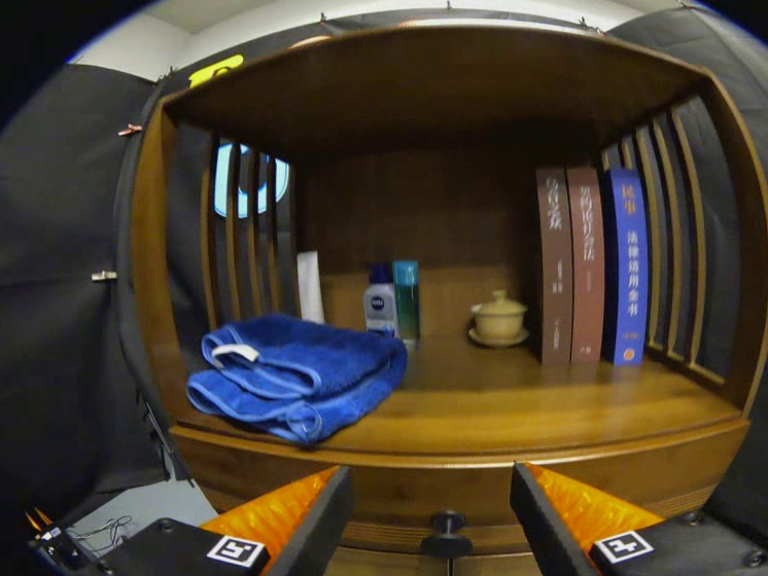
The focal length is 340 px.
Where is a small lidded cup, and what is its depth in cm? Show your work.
Location: (499, 317)
Opposite edges: (470, 318), (523, 318)
Apparent size = 523 − 470 = 53 px
Real size ≈ 7.2 cm
Depth = focal length × real size ÷ apparent size = 340 × 7.2 ÷ 53 = 46.2 cm
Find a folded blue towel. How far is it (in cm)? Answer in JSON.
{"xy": [295, 374], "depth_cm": 26.2}
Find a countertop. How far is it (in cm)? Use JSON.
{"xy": [507, 401], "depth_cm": 29.3}
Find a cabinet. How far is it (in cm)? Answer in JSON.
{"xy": [445, 463], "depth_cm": 21.1}
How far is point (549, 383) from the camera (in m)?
0.33
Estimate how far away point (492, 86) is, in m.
0.27
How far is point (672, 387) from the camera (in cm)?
27.2
